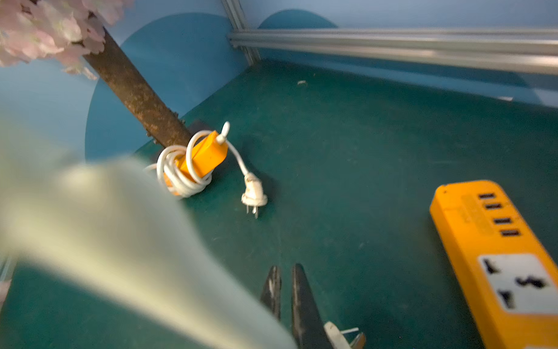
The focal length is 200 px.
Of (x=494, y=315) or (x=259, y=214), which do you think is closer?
(x=494, y=315)

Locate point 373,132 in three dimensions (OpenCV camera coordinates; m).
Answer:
(0.147, -0.061, 0.311)

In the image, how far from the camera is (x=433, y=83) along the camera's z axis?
1.072 ft

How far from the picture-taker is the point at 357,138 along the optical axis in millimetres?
316

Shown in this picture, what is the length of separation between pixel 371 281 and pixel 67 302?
1.403 feet

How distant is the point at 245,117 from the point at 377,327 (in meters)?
0.420

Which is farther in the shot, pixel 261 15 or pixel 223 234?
pixel 261 15

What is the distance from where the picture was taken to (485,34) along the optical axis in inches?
8.98

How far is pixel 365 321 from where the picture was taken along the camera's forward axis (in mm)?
183

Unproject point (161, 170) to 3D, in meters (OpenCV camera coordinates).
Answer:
(-0.176, -0.006, 0.306)

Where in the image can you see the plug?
(338, 339)

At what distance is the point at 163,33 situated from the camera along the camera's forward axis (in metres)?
0.537

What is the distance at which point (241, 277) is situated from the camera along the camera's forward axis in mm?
246

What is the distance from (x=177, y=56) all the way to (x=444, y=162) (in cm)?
66.1

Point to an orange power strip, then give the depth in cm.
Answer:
[195,160], 31.6 cm

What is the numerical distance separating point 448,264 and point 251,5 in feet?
2.230

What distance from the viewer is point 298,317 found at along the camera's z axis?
0.069 metres

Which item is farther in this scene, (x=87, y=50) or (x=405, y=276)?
(x=87, y=50)

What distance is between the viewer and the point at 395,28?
331mm
